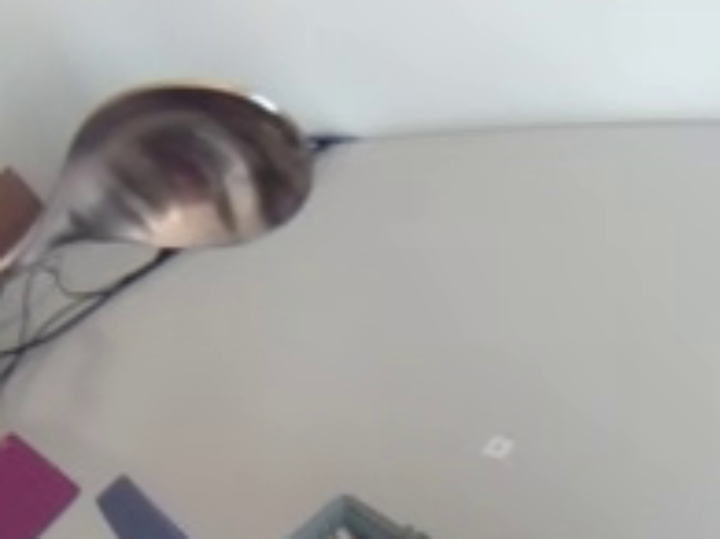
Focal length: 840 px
> Is point (57, 5) more in the foreground than point (60, 503)? Reply YES or NO.
NO
> Compute the depth of point (101, 94) in camera coordinates. (Unit: metres) Leave out the unit.
1.539
> How far is point (522, 234) from where the picture was taken in metres? Leave out the unit.
0.713
> What is the distance between point (60, 503) and point (101, 94), measured point to point in metres? Leave out the unit.
1.007
> How far is point (323, 415) located from point (57, 5) in metres? Leave out the unit.
1.077
> Along the viewing direction, how far away is point (79, 489) in metres? Leave out the unit.
0.740
> Please report the distance between the lens and point (404, 334). (Unit: metres) Leave out the unit.
0.683
> Distance of point (323, 415) from camera < 0.89 m? Reply YES or NO.
YES
